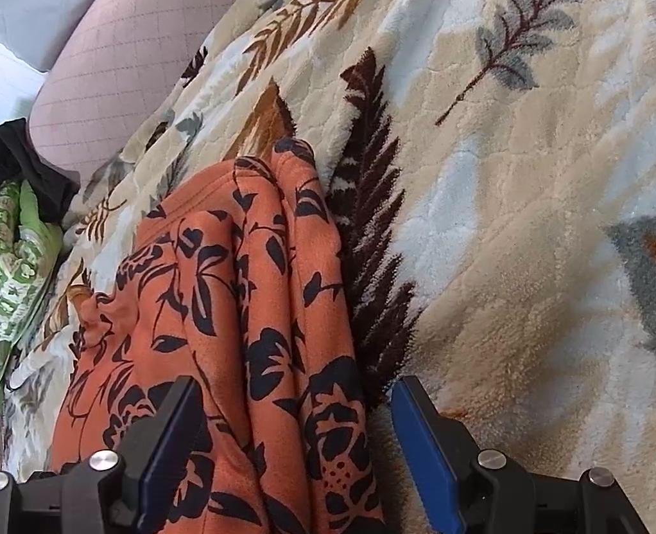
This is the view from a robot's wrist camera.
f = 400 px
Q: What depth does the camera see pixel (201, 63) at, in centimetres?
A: Close to 41.7 centimeters.
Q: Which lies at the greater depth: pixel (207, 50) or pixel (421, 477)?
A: The more distant is pixel (207, 50).
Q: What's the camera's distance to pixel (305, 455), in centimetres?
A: Estimated at 12.5 centimeters.
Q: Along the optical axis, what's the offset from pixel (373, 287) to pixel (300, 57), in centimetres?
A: Roughly 10.3 centimeters.
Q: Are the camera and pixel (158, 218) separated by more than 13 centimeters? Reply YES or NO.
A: YES.
